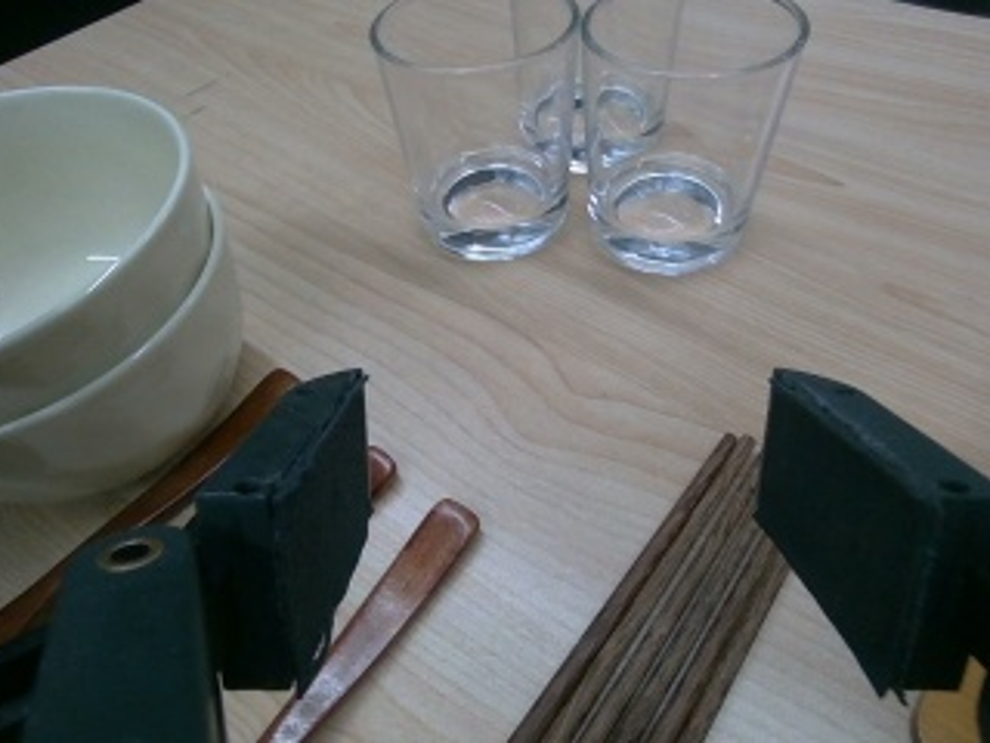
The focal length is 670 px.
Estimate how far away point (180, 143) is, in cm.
18.6
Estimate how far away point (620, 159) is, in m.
0.236
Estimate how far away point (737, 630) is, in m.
0.176
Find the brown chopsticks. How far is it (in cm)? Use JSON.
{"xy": [657, 617], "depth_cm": 17.9}
